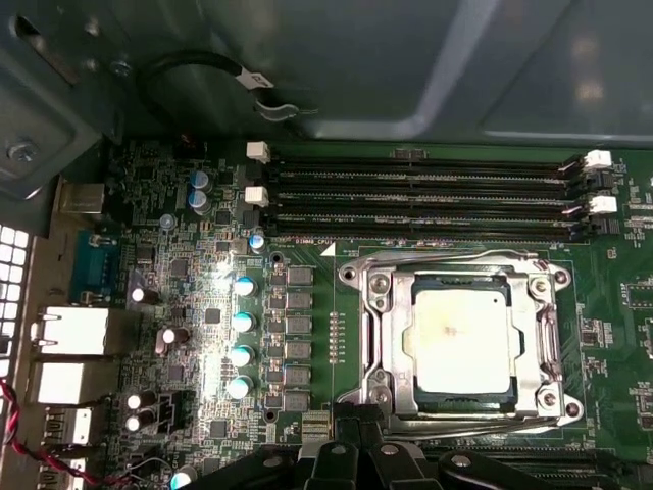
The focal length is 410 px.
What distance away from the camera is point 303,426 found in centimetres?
16.6

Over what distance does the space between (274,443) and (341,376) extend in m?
0.038

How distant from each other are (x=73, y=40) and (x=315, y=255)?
113mm

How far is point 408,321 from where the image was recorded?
0.549ft

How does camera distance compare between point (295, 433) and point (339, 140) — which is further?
point (339, 140)

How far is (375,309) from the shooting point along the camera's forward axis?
0.561 ft

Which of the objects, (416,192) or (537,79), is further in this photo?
(416,192)

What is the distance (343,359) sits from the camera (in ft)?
0.562

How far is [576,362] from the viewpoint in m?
0.172

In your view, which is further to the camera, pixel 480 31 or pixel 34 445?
pixel 34 445

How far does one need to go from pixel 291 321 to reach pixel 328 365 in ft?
0.082

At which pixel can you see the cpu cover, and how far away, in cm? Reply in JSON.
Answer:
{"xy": [384, 342], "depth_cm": 16.7}

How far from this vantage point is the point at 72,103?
0.398ft

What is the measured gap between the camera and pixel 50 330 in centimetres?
14.4

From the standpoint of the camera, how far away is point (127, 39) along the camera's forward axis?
126 millimetres

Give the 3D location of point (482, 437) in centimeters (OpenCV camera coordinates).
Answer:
(6.4, 7.6, 16.5)

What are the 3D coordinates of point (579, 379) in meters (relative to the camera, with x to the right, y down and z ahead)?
(0.109, 0.055, 0.171)

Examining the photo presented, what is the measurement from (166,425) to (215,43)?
0.142m
